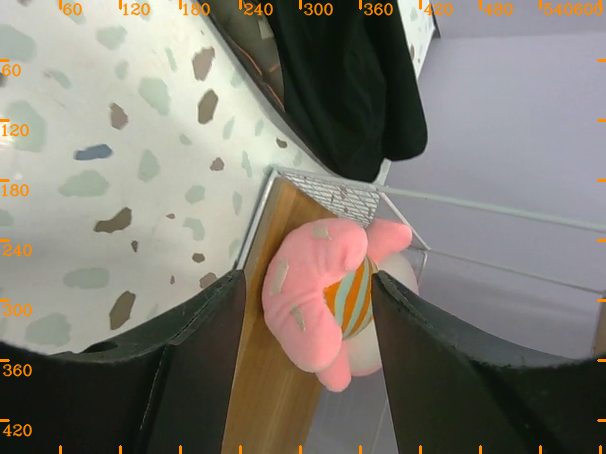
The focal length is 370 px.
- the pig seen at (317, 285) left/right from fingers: right 0.6 centimeters
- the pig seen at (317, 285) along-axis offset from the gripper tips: 4.3 centimeters
